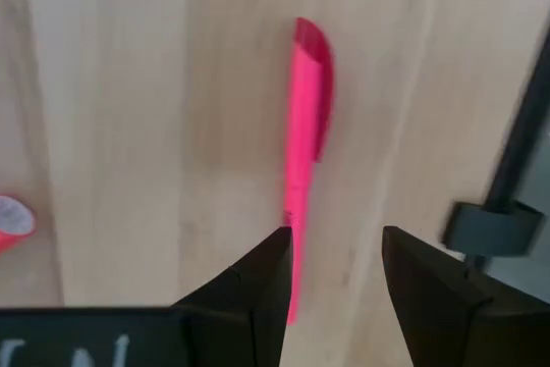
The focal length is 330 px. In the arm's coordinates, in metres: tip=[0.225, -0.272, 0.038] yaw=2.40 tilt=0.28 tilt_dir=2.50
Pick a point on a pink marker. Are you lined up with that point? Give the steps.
Pink marker: pixel (311, 85)
Going straight down, the gripper lands at: (310, 204)
Offset right in the picture: about -0.001 m
Offset up in the picture: about 0.050 m
Picture right, in the arm's axes = (cos(yaw), sin(yaw)) = (cos(2.40), sin(2.40)) = (-0.737, 0.675)
Picture up, in the arm's axes = (-sin(yaw), cos(yaw)) = (-0.675, -0.737)
Move = offset right * picture right + offset up * picture up = -0.001 * (-0.737, 0.675) + 0.050 * (-0.675, -0.737) = (-0.033, -0.038) m
New position = tip + move = (0.225, -0.272) + (-0.033, -0.038) = (0.192, -0.310) m
Length of the move = sqrt((-0.033)^2 + (-0.038)^2) = 0.050 m
Lined up (within 0.02 m)? 0.050 >= 0.02, so no
